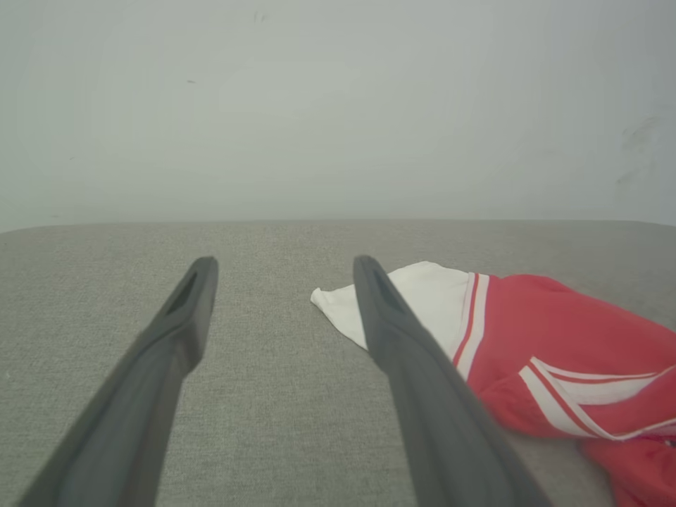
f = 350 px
The estimated depth of the spot at column 660, row 82 from the camera is 66.2 centimeters.
In camera coordinates, the spot at column 503, row 308 has a depth of 31.1 centimeters.
The distance between the lens and the spot at column 274, row 464 is 19.6 centimeters.
From the camera's viewpoint, the closer of the spot at column 665, row 84 and the spot at column 15, row 293 is the spot at column 15, row 293.
Of the pair the garment located at column 553, row 352 and the spot at column 602, row 52, the one farther out is the spot at column 602, row 52.
Looking through the camera, the spot at column 355, row 182 is about 64.4 centimeters away.
